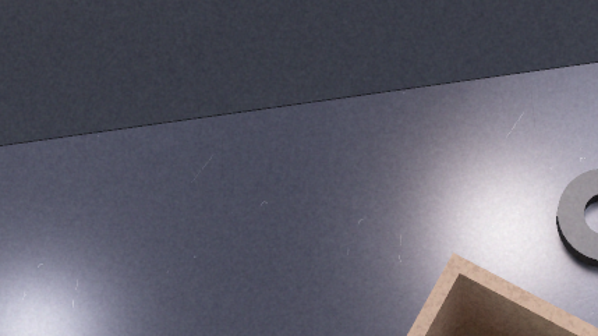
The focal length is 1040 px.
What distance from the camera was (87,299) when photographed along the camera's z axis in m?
0.802

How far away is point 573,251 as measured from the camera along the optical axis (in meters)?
0.738

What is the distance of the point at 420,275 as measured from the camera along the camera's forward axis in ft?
2.502

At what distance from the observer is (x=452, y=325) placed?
0.659 meters
